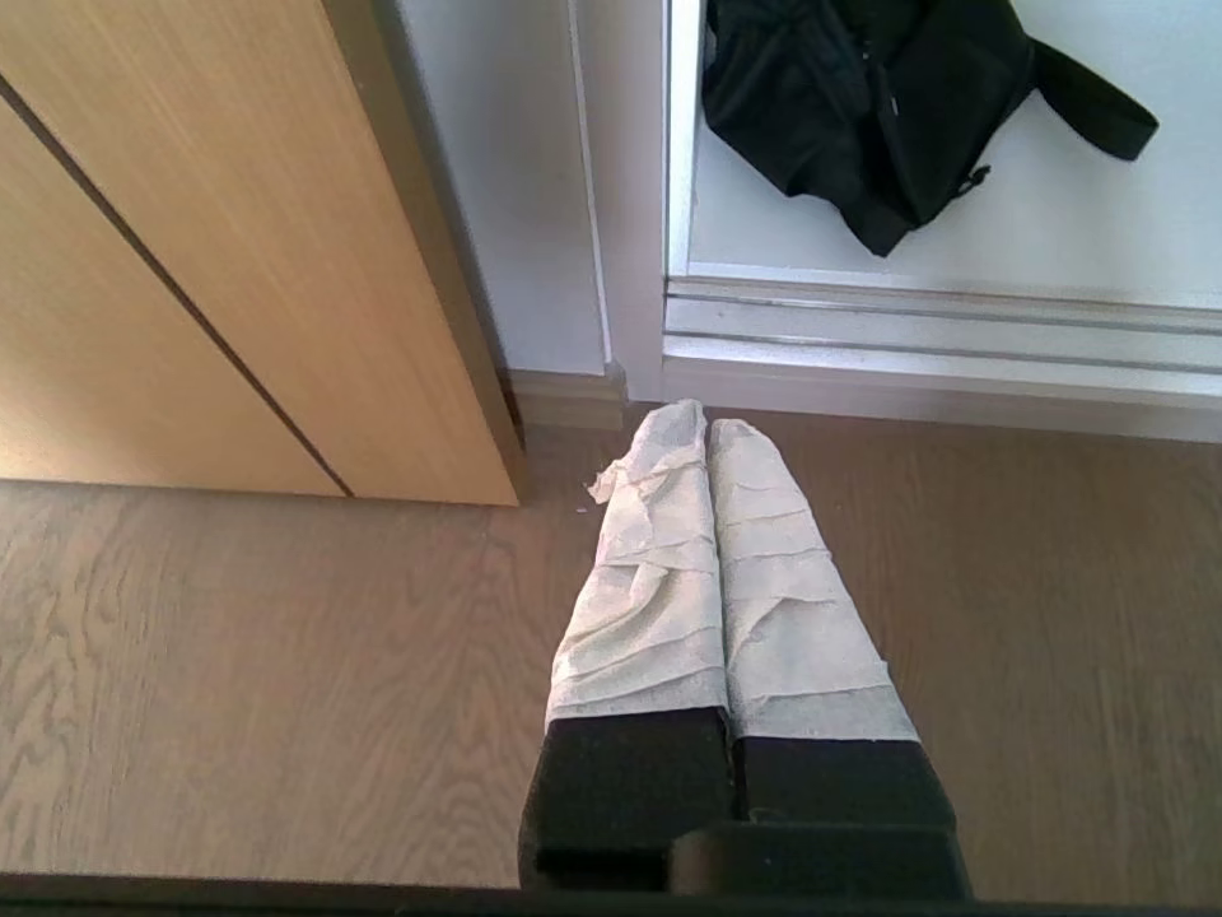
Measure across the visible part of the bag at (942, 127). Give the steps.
Actual size ~ 42.5 cm
Opposite edges: (712, 127), (1156, 127)
Size in pixels = 1156 - 712 = 444 px
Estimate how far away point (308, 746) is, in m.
0.667
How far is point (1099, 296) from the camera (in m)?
0.743
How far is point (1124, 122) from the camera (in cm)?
78.0
